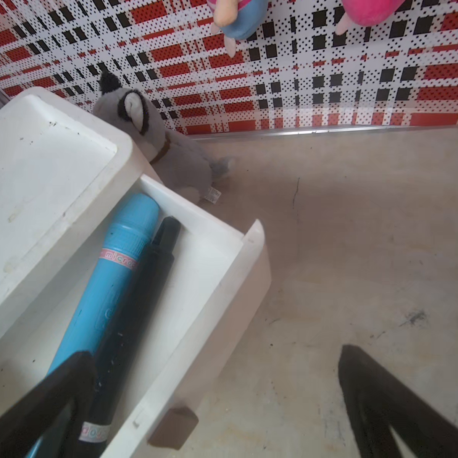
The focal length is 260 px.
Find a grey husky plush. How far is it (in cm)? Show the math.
Position in the image: (186, 170)
Edge pixels: (99, 99), (212, 182)
Size in pixels = sqrt((212 - 99)^2 + (182 - 99)^2) = 140 px
Physical size ≈ 22.7 cm
Distance = focal length * physical size / size in pixels = 260 * 22.7 / 140 = 42.2 cm
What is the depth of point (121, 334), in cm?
21.0
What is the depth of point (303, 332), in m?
0.342
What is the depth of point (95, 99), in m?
0.633
